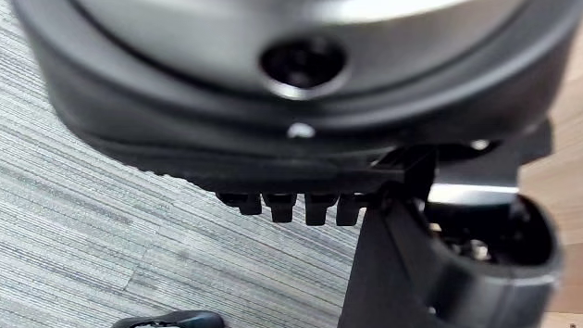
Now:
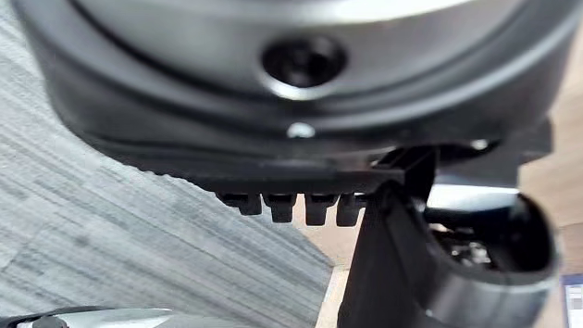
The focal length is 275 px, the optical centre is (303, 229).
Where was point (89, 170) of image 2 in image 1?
[176, 189]
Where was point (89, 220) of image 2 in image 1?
[185, 235]
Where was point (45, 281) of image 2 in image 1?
[159, 294]
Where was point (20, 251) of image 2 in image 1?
[135, 270]
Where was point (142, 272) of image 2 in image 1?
[235, 279]
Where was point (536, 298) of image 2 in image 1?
on the gripper
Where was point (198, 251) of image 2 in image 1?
[281, 253]
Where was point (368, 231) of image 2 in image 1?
on the gripper
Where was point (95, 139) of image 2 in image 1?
on the gripper
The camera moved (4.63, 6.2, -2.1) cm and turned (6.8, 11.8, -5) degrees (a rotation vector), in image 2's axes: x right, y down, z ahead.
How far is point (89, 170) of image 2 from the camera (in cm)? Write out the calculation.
Match in image 1: (176, 189)
Lens distortion: small
With the camera's turn undone = (176, 189) rotated by (-6.8, -11.8, 5) degrees = (105, 204)
Parallax in y = 204 − 170 = 34 px
Pixels from centre = 204 − 229 = -25 px
Depth = (focal length × move down − pixels from centre × move ahead) ÷ parallax = (275 × 6.2 − (-25) × (-2.1)) ÷ 34 = (1705 − 52.5) ÷ 34 = 1652.5 ÷ 34 = 48.6 cm
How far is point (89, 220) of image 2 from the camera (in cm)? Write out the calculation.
Match in image 1: (185, 235)
Lens distortion: small
With the camera's turn undone = (185, 235) rotated by (-6.8, -11.8, 5) degrees = (107, 256)
Parallax in y = 256 − 220 = 36 px
Pixels from centre = 256 − 229 = 27 px
Depth = (focal length × move down − pixels from centre × move ahead) ÷ parallax = (275 × 6.2 − 27 × (-2.1)) ÷ 36 = (1705 − (-56.7)) ÷ 36 = 1761.7 ÷ 36 = 48.9 cm
